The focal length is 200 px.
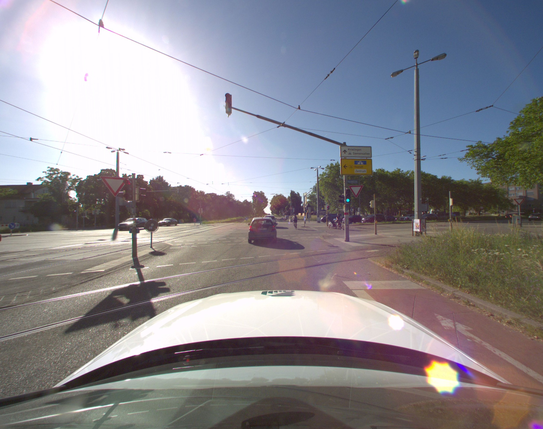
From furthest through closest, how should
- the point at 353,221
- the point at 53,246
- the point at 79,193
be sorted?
the point at 79,193 → the point at 353,221 → the point at 53,246

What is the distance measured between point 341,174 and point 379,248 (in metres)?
4.70

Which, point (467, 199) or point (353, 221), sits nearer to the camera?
point (353, 221)

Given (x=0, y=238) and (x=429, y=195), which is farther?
(x=429, y=195)

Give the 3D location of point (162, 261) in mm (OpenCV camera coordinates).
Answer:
(-4187, 1756, 7509)

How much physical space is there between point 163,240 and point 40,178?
53346 millimetres

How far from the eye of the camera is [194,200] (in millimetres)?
68878

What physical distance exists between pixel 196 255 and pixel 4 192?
3279 inches

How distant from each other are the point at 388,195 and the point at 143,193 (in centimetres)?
6480

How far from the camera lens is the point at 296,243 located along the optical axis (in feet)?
39.3

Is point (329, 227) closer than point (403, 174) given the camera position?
Yes

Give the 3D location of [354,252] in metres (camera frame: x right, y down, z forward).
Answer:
(3.41, 1.67, 8.78)

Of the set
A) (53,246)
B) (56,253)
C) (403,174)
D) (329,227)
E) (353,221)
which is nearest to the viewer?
(56,253)

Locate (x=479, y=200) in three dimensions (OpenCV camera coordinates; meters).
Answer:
(78.52, -4.92, 78.06)

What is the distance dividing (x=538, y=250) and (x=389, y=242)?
7.13m

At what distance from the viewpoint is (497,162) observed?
27.3m

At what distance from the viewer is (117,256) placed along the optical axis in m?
8.56

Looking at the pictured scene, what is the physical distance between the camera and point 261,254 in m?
8.54

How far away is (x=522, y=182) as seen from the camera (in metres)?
37.5

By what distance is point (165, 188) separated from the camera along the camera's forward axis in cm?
7608

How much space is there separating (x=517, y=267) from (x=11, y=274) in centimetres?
1294

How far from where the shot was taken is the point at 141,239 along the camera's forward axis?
1577 cm

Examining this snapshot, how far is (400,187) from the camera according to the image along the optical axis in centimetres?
6099
